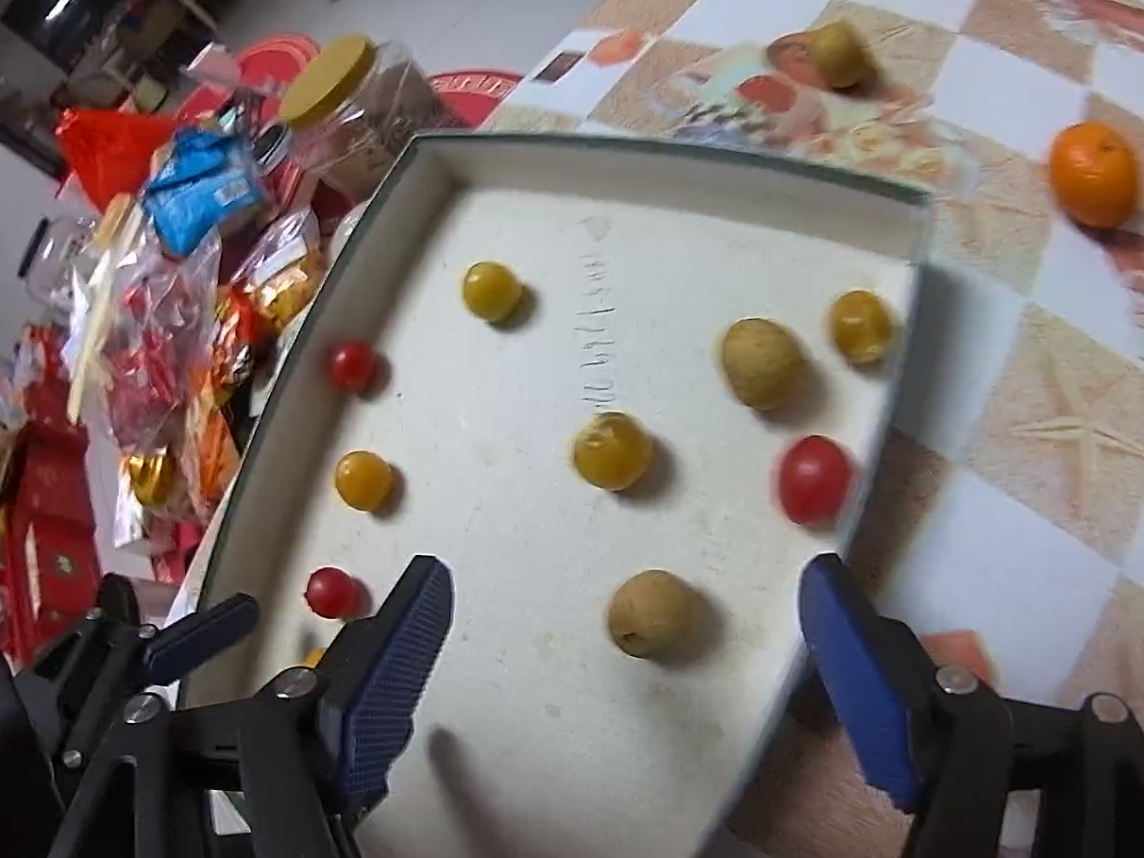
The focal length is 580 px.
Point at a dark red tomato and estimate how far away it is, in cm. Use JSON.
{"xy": [814, 479], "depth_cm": 14.5}
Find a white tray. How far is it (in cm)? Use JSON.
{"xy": [562, 782], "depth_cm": 15.6}
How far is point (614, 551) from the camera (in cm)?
17.3
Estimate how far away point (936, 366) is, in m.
0.162
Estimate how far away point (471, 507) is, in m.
0.193
